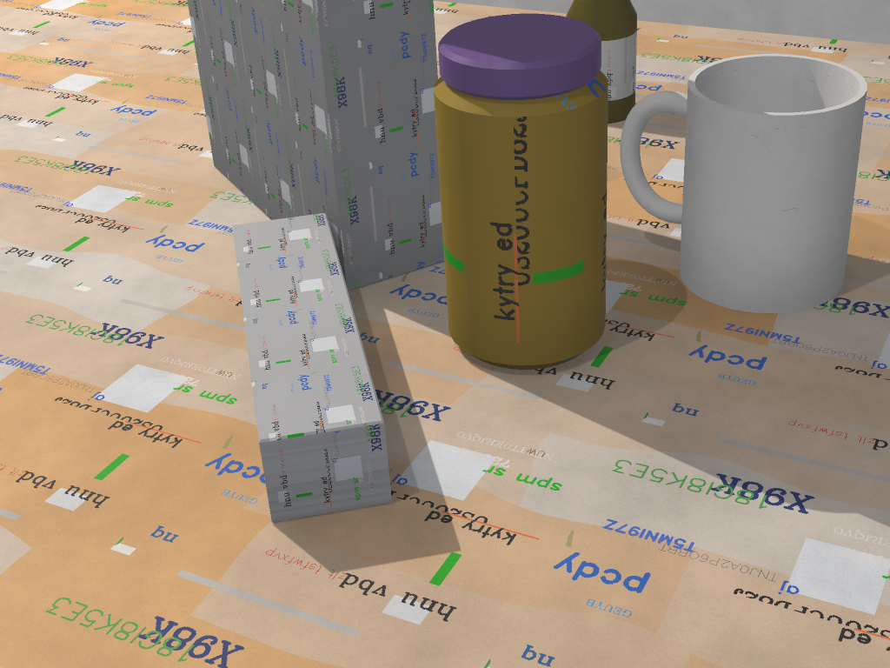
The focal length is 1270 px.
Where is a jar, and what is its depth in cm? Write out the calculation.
Pixel: (523, 187)
Edges: (521, 14), (521, 369)
Apparent size = 369 - 14 = 355 px
Real size ≈ 15.0 cm
Distance = focal length × real size / apparent size = 1270 × 15.0 / 355 = 53.7 cm
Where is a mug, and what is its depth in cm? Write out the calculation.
Pixel: (760, 178)
Edges: (720, 306), (751, 55)
Apparent size = √((751 - 720)² + (306 - 55)²) = 253 px
Real size ≈ 12.0 cm
Distance = focal length × real size / apparent size = 1270 × 12.0 / 253 = 60.2 cm
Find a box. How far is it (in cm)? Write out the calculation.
Pixel: (308, 372)
Edges: (250, 374), (365, 356)
Apparent size = √((365 - 250)² + (374 - 356)²) = 116 px
Real size ≈ 4.5 cm
Distance = focal length × real size / apparent size = 1270 × 4.5 / 116 = 49.3 cm
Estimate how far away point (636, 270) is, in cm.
63.2
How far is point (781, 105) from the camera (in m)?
0.61
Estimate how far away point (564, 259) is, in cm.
52.8
